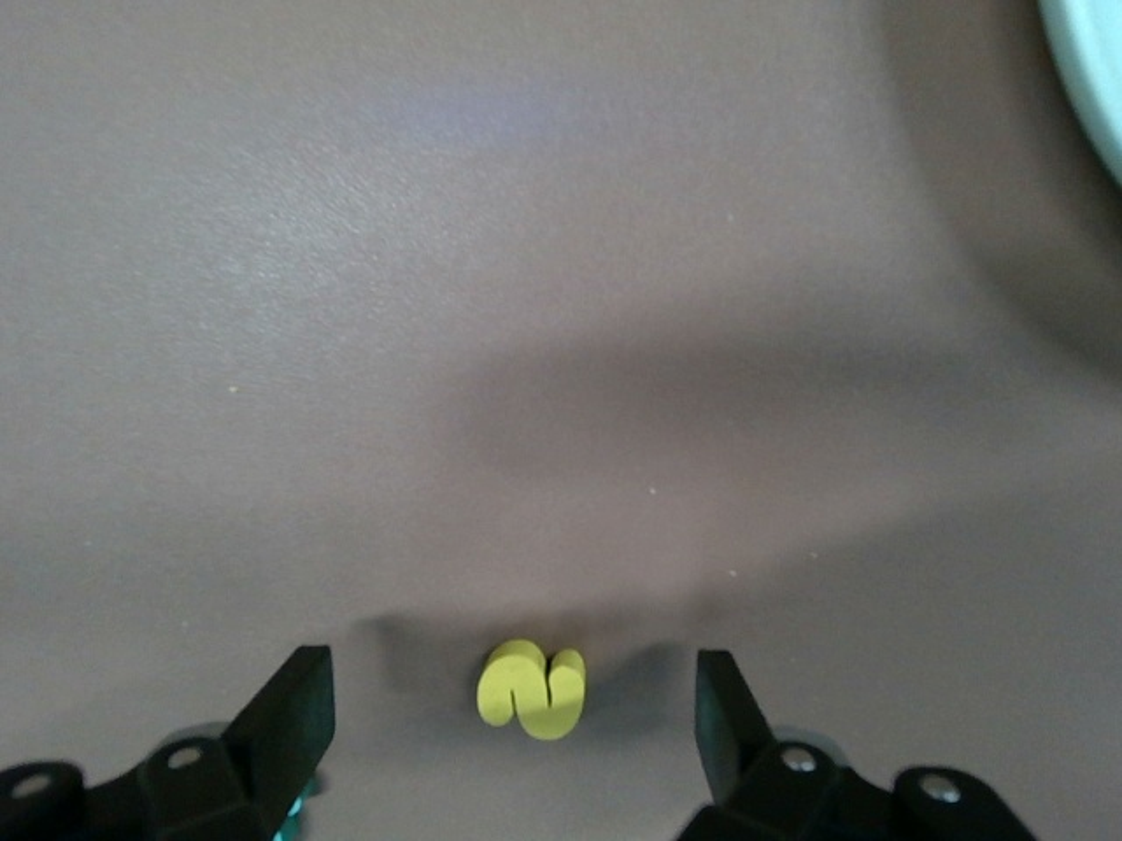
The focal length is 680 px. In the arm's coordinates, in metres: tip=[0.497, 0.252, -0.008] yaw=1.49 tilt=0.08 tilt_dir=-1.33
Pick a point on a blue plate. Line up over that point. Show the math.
Blue plate: at (1084, 69)
Where the gripper would land: (520, 670)
Error right in the picture ≈ 0.099 m
Error up in the picture ≈ 0.123 m
Picture right, in the arm's axes = (cos(yaw), sin(yaw)) = (cos(1.49), sin(1.49)) = (0.081, 0.997)
Picture up, in the arm's axes = (-sin(yaw), cos(yaw)) = (-0.997, 0.081)
Move = error right × picture right + error up × picture up = 0.099 × (0.081, 0.997) + 0.123 × (-0.997, 0.081) = (-0.115, 0.109) m
Goal = tip + move = (0.497, 0.252) + (-0.115, 0.109) = (0.382, 0.361) m
Length of the move = √((-0.115)² + 0.109²) = 0.158 m
Lined up before moving (within 0.02 m)? 0.158 ≥ 0.02, so no
